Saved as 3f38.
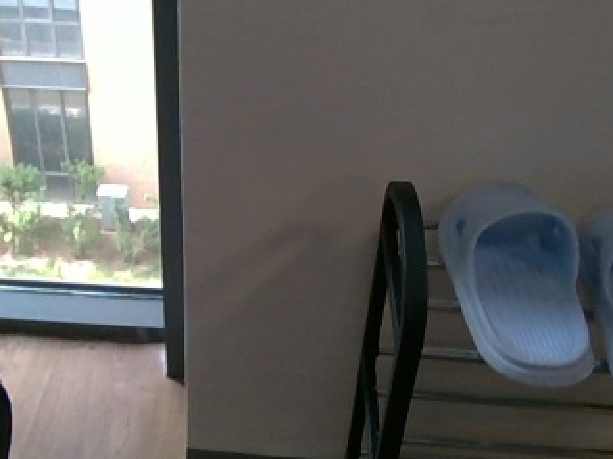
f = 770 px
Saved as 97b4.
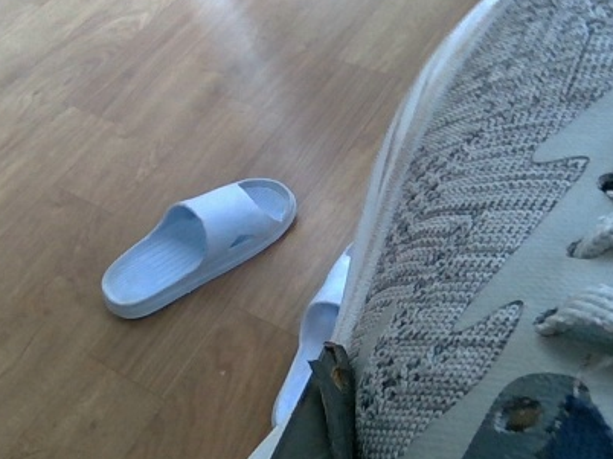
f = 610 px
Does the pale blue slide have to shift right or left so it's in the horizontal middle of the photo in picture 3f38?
left
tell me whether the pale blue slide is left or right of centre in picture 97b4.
left
